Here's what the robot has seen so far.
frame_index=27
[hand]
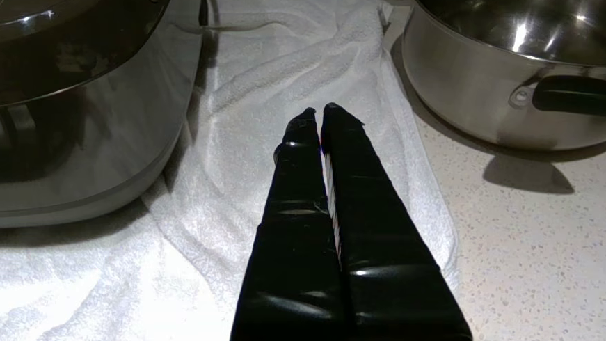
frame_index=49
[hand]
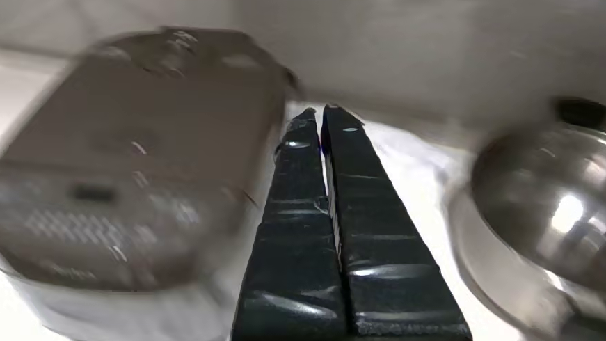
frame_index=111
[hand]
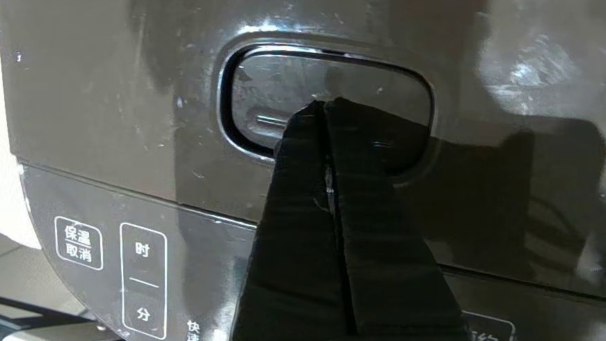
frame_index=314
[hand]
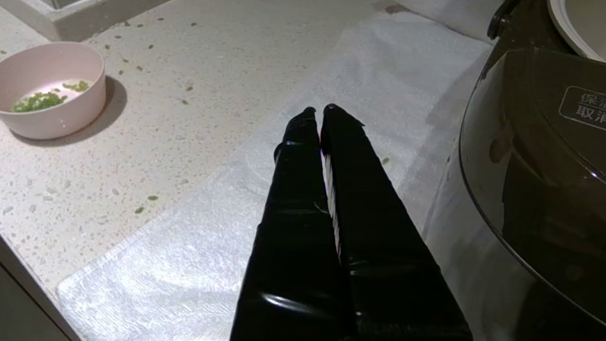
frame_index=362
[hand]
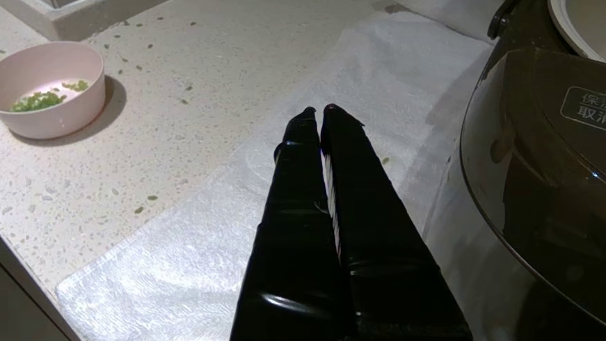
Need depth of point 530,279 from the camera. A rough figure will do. 17 cm
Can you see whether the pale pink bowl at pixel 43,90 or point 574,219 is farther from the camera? The pale pink bowl at pixel 43,90
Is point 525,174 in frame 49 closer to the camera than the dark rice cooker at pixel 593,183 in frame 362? No
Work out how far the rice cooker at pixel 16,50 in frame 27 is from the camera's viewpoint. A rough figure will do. 22 cm
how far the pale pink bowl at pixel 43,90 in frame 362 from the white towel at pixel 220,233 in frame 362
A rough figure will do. 29 cm
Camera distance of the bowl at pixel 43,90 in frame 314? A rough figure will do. 48 cm
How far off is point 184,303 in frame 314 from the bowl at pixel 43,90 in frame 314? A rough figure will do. 32 cm
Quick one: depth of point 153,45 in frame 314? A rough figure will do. 55 cm
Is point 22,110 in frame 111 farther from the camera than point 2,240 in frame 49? No
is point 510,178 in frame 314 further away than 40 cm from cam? No
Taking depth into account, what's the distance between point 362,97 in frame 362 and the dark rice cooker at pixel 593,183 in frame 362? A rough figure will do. 34 cm
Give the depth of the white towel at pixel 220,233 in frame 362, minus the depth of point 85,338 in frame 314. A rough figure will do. 6 cm
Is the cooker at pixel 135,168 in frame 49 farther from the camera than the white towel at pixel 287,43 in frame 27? No
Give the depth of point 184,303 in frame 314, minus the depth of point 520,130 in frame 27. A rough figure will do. -9 cm
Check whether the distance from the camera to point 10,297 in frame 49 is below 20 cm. No
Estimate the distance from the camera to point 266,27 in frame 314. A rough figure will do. 58 cm
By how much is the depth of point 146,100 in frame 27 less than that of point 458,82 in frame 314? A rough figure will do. 19 cm
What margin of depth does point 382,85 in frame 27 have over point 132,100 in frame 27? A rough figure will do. 20 cm
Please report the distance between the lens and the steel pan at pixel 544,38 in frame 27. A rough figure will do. 50 cm
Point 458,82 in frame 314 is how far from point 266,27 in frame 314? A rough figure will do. 26 cm
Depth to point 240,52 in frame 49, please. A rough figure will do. 50 cm
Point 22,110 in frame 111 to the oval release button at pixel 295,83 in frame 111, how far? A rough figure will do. 11 cm
